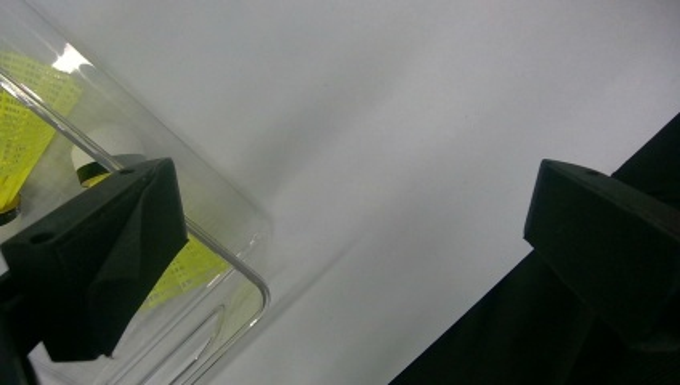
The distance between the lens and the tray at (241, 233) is 19.0 centimeters.
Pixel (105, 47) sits 15.7 centimeters from the camera.
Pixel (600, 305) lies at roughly 7.2 centimeters from the camera.
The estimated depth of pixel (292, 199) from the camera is 19.0 centimeters.
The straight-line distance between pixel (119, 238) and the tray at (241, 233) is 12.6 centimeters.
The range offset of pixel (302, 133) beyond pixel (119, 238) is 11.8 centimeters.
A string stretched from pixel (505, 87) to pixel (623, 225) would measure 15.1 centimeters.
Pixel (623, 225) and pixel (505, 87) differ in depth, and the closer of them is pixel (623, 225).
